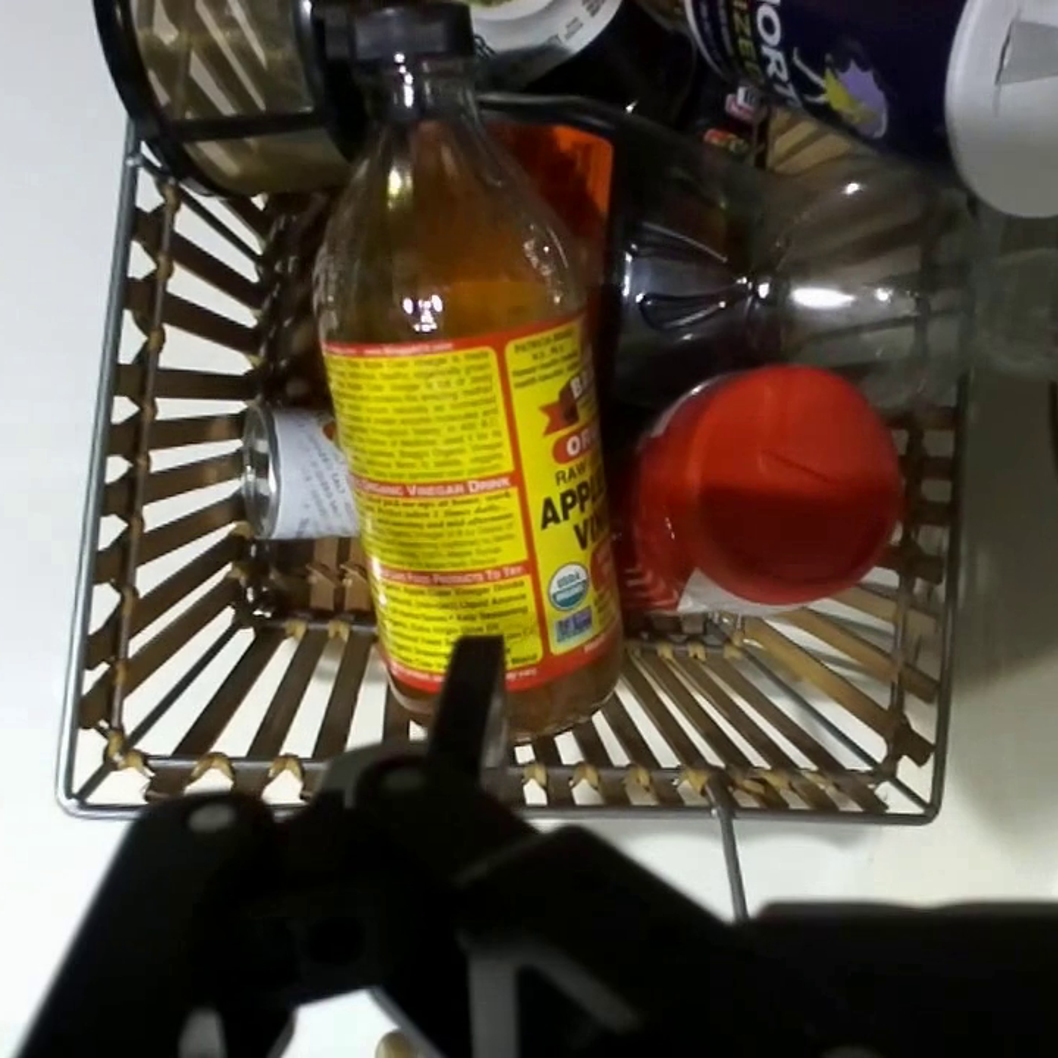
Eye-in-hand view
Is the red-lidded jar's pixel column index in the image lower than the vinegar bottle at (462, 494)'s? no
To slide the red-lidded jar toward the centre of the photo, which side of it should you push on, right or left? right
